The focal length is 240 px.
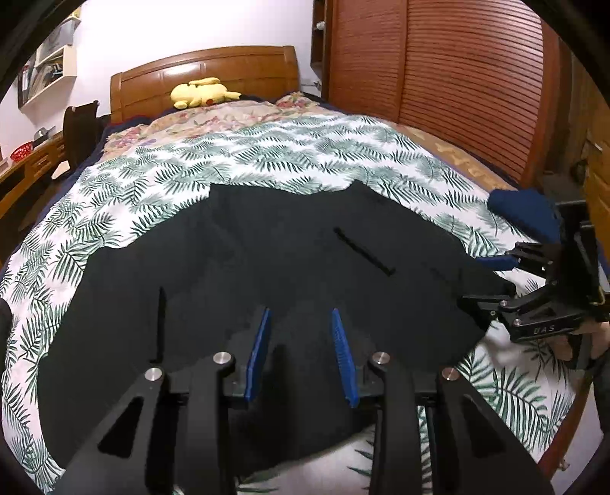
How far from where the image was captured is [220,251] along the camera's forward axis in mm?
237

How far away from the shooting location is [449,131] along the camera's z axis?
2.306 ft

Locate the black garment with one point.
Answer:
[267, 267]

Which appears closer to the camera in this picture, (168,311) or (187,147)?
(168,311)

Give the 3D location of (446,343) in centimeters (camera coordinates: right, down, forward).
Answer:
(12.1, 7.6, 16.0)

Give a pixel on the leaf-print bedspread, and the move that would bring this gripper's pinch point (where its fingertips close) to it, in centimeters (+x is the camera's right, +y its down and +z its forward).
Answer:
(267, 153), offset (-8.7, -28.4, 41.4)

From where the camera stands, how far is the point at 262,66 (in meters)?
1.339

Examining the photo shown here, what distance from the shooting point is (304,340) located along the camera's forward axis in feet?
0.534

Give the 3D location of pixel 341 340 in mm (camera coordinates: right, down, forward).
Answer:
(16, 36, 89)

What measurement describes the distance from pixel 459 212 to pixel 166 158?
0.779 metres

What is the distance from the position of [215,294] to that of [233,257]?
5.4 cm

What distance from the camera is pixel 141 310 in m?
0.165

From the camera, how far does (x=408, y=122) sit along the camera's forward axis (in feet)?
2.880

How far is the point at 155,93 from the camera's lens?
1114mm

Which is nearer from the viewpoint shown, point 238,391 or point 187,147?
point 238,391

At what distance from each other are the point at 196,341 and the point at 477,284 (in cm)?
27.2

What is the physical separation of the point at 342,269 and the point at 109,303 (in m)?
0.232

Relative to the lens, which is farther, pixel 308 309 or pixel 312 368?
pixel 308 309

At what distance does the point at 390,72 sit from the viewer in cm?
83.7
